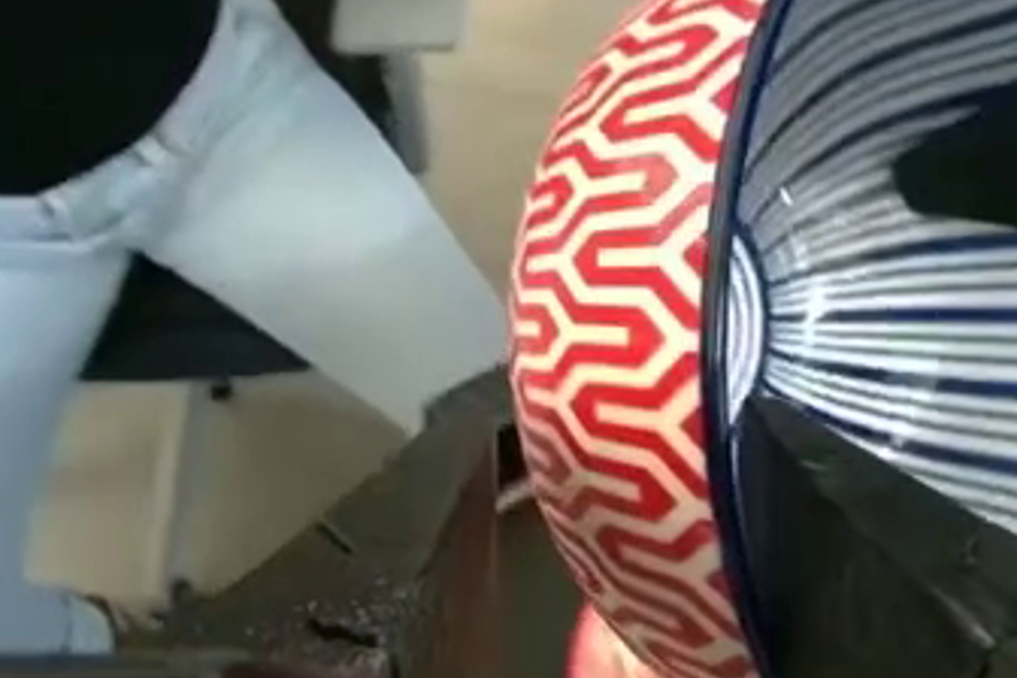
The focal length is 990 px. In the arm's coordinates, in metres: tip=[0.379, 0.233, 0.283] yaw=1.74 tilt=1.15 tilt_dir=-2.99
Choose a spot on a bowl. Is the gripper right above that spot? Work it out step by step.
Bowl: at (703, 210)
Where the gripper would land: (642, 457)
Offset right in the picture ≈ 0.004 m
Offset up in the picture ≈ 0.010 m
Picture right, in the arm's axes = (cos(yaw), sin(yaw)) = (cos(1.74), sin(1.74)) = (-0.168, 0.986)
Picture up, in the arm's axes = (-sin(yaw), cos(yaw)) = (-0.986, -0.168)
Move = offset right · picture right + offset up · picture up = 0.004 · (-0.168, 0.986) + 0.010 · (-0.986, -0.168) = (-0.011, 0.002) m
Target = tip + move = (0.379, 0.233) + (-0.011, 0.002) = (0.368, 0.235) m
Length of the move = √((-0.011)² + 0.002²) = 0.011 m
Lined up (within 0.02 m)? 0.011 < 0.02, so yes
